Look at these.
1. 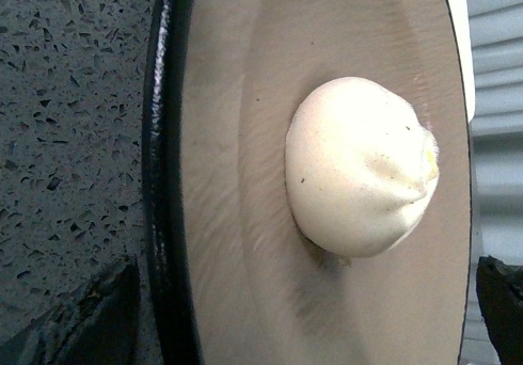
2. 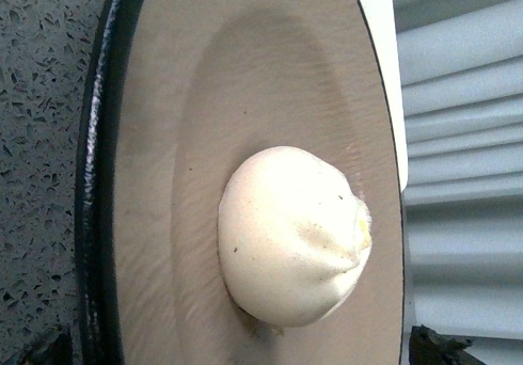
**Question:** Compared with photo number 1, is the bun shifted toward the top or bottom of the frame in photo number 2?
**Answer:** Bottom

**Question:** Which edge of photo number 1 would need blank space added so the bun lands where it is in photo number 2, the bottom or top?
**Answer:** Top

